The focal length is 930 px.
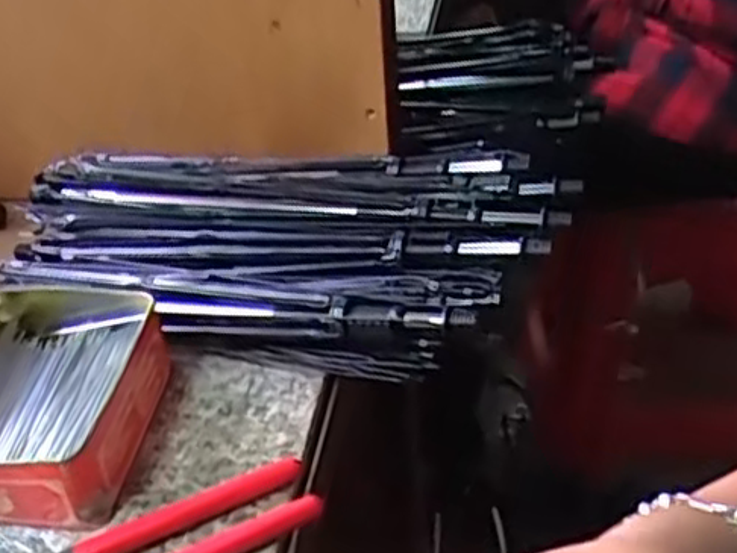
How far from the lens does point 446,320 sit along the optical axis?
0.449 m

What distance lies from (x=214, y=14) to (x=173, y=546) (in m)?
0.347

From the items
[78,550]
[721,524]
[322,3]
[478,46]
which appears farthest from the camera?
[478,46]

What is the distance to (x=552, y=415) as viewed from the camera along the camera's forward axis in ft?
5.347

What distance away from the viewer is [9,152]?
0.673 metres

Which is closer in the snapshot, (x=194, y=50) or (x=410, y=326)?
(x=410, y=326)

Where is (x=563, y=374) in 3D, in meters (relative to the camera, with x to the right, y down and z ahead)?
(0.319, 0.162, 1.547)

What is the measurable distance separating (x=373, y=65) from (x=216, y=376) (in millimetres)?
230

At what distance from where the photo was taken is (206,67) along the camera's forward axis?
64.2cm

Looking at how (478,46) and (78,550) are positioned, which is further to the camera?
(478,46)

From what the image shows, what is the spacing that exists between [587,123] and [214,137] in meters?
0.267

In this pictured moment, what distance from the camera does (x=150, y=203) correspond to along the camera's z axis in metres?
0.562

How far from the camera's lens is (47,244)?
1.993ft

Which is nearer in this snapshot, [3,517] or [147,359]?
[3,517]

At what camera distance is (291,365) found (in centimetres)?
49.7

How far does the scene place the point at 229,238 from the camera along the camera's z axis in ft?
1.775

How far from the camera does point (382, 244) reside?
0.514m

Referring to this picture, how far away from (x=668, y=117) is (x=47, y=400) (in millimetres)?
762

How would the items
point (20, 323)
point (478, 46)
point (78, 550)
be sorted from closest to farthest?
point (78, 550)
point (20, 323)
point (478, 46)

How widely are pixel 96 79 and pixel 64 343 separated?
0.702 ft

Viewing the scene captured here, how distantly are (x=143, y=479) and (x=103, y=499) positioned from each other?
0.029m

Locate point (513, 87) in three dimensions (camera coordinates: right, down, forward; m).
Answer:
(0.099, -0.130, 0.641)

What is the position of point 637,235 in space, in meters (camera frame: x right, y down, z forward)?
(0.326, -0.050, 1.144)
